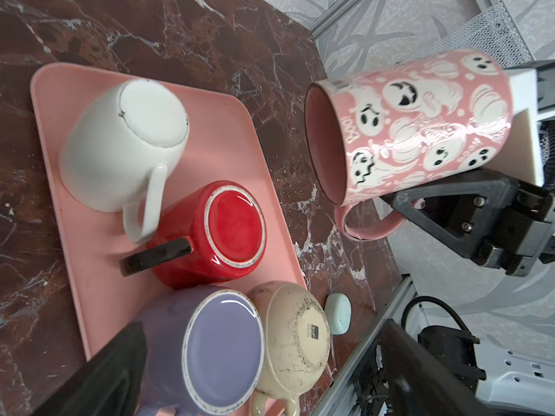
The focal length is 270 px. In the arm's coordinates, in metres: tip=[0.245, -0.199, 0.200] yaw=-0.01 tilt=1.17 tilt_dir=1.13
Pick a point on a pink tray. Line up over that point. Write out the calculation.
Pink tray: pixel (224, 148)
Spot straight below the gripper: (97, 348)
Error right in the image ~ 0.096 m
Error up in the image ~ 0.231 m
Image right, in the arm's axes = (cos(yaw), sin(yaw)) = (cos(-0.01), sin(-0.01)) = (1.000, -0.010)
Image up, in the arm's axes = (-sin(yaw), cos(yaw)) = (0.010, 1.000)
Move = error right * image right + error up * image up = 0.096 * (1.000, -0.010) + 0.231 * (0.010, 1.000) = (0.098, 0.230) m
Target = tip + move = (0.245, -0.199) + (0.098, 0.230) = (0.343, 0.031) m
Length of the move = sqrt(0.098**2 + 0.230**2) = 0.250 m
Lined up to begin with (within 0.02 m)? 0.250 >= 0.02, so no
